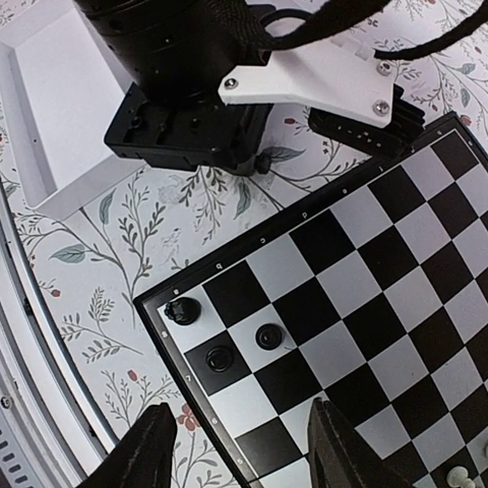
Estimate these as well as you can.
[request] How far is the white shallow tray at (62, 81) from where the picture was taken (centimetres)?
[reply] 28.7 centimetres
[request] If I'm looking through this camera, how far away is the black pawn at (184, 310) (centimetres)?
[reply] 20.6 centimetres
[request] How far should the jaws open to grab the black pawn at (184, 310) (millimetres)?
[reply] 22 millimetres
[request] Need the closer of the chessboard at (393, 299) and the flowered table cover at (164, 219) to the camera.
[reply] the chessboard
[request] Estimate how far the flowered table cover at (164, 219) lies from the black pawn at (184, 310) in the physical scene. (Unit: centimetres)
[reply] 7.2 centimetres
